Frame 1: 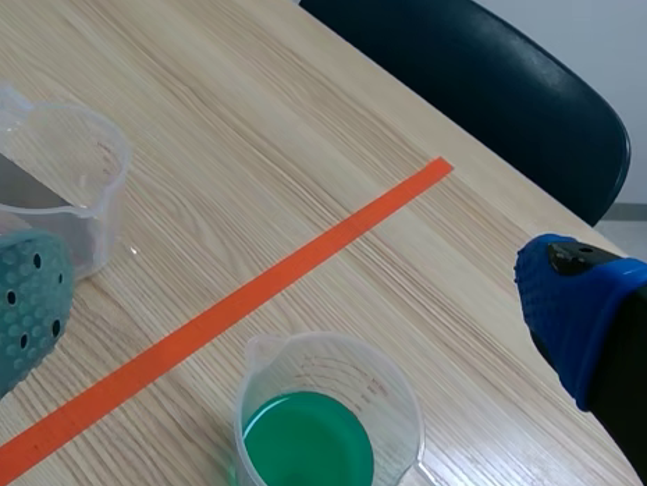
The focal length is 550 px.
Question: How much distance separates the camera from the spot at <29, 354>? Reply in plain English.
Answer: 10.1 cm from the camera.

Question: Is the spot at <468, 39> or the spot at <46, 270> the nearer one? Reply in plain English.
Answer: The spot at <46, 270> is the nearer one.

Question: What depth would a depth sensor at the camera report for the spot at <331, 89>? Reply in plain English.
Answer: The spot at <331, 89> sits about 57.3 cm away.

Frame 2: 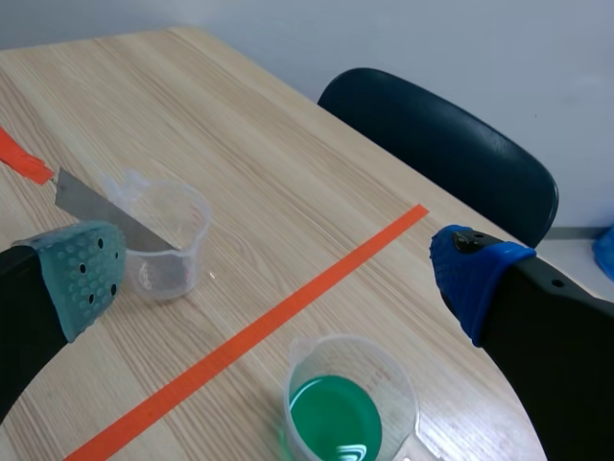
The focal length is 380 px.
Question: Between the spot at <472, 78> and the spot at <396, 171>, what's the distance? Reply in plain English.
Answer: I get 61.9 cm.

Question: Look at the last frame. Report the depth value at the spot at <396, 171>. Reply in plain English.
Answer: Approximately 58.9 cm.

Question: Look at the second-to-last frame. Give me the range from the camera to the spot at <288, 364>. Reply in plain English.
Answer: 29.3 cm from the camera.

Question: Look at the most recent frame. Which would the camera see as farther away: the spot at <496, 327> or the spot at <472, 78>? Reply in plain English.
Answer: It would be the spot at <472, 78>.

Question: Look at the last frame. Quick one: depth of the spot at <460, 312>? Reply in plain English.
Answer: Its depth is about 10.1 cm.

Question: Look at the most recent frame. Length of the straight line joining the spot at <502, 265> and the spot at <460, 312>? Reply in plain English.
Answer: The distance is about 2.2 cm.

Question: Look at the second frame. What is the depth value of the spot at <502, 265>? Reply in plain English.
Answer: It's roughly 8.5 cm from the lens.

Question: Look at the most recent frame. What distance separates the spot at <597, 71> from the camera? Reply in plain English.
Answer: I'd say 107.0 cm.

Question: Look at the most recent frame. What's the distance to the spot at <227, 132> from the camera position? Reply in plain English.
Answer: Estimated at 58.1 cm.

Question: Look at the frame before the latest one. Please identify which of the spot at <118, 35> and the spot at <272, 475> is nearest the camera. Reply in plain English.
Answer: The spot at <272, 475> is closest.

